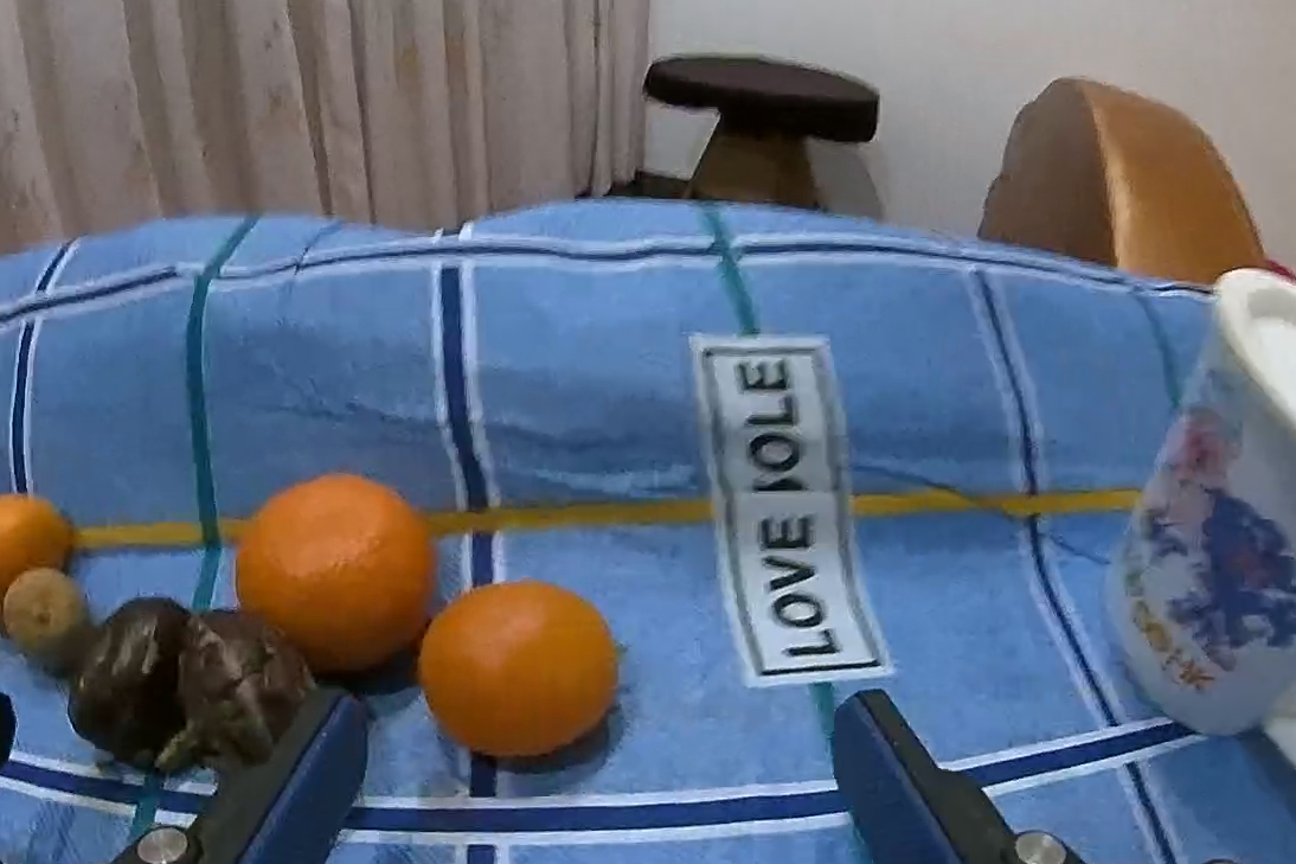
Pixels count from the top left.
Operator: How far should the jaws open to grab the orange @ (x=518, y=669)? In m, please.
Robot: 0.039 metres.
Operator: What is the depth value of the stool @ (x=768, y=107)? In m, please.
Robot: 1.496 metres.
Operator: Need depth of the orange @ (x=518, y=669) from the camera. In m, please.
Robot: 0.134 metres.
